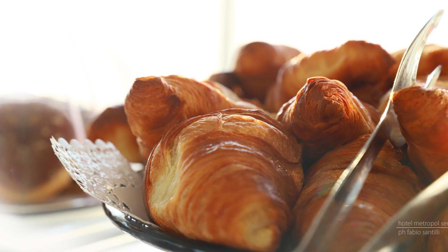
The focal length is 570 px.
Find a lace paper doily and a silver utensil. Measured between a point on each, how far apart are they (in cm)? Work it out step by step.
Lace paper doily: at (103, 174), depth ≈ 36.5 cm
Silver utensil: at (394, 119), depth ≈ 31.1 cm
Gap across the image ≈ 17.4 cm
Depth gap = 36.5 - 31.1 = 5.4 cm
Distance = sqrt(gap across the image^2 + depth gap^2) = sqrt(17.4^2 + 5.4^2) = 18.2 cm
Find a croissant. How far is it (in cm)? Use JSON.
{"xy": [169, 106], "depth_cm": 34.9}
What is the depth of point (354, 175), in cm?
27.4
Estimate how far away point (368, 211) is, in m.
0.275
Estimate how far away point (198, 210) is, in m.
0.276
